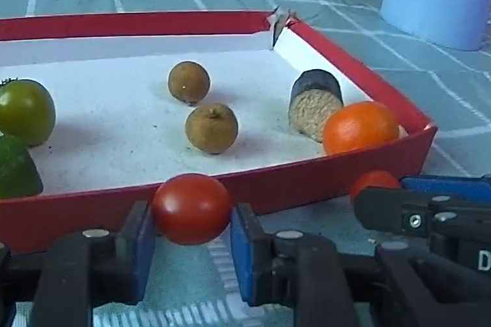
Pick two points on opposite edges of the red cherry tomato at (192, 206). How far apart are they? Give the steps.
Physical size ≈ 2.3 cm
Endpoints: (192, 174), (192, 245)
Size in pixels = 245 - 174 = 71 px
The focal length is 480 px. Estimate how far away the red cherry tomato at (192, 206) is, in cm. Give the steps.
Depth = focal length × physical size / size in pixels = 480 × 2.3 / 71 = 15.5 cm
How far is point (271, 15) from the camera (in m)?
0.404
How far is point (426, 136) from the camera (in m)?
0.254
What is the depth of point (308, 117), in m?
0.284
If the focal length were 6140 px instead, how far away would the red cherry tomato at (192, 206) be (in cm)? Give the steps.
Depth = focal length × physical size / size in pixels = 6140 × 2.3 / 71 = 198.9 cm
